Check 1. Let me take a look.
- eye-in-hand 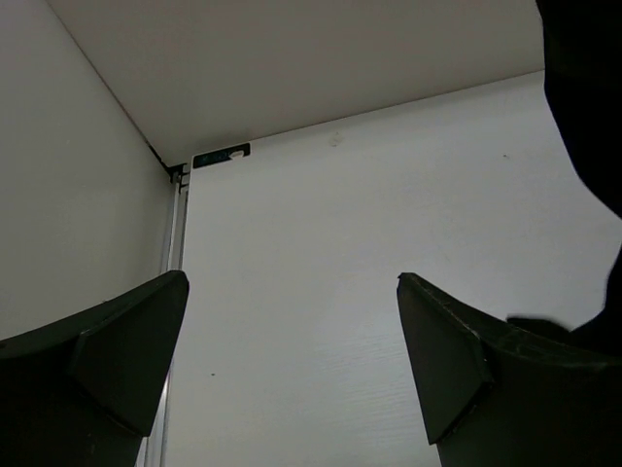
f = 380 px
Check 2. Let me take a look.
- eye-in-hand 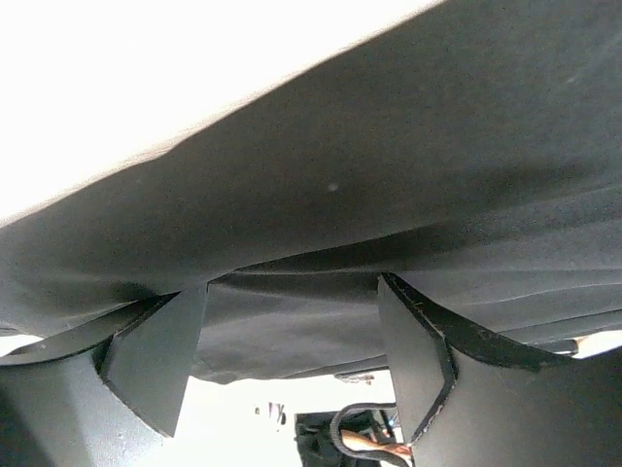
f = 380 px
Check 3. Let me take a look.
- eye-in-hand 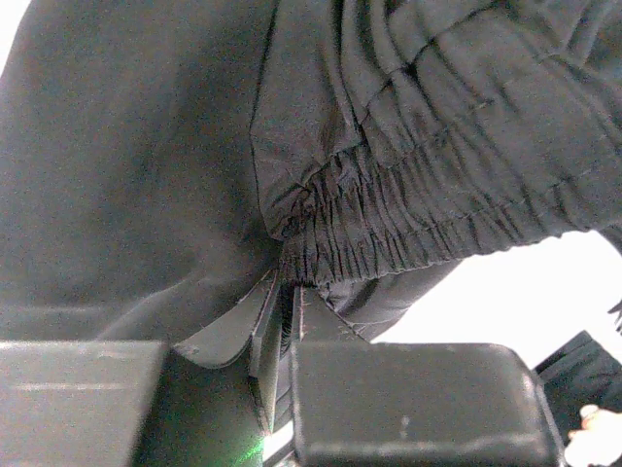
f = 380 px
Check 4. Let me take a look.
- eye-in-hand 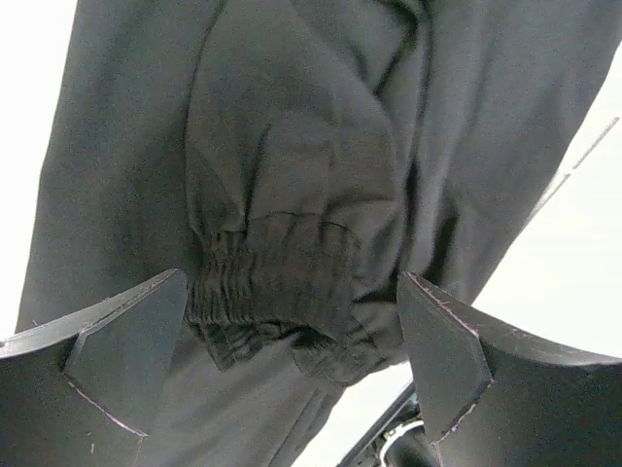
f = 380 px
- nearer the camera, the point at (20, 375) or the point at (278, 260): The point at (20, 375).
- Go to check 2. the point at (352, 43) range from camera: 64 millimeters.
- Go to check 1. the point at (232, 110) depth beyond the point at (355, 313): 164 millimeters.
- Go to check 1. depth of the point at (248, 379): 463 millimeters.
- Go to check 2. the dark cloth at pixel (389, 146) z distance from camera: 83 millimeters.
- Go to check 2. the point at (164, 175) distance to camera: 89 millimeters.
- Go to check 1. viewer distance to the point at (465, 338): 86 millimeters.
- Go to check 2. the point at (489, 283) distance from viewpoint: 149 millimeters.
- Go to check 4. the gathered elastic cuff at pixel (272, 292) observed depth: 190 millimeters.
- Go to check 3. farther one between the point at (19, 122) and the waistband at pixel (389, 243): The waistband at pixel (389, 243).
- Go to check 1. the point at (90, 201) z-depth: 495 millimeters.
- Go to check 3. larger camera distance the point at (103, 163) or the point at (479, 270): The point at (479, 270).
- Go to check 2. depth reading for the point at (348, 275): 142 millimeters.
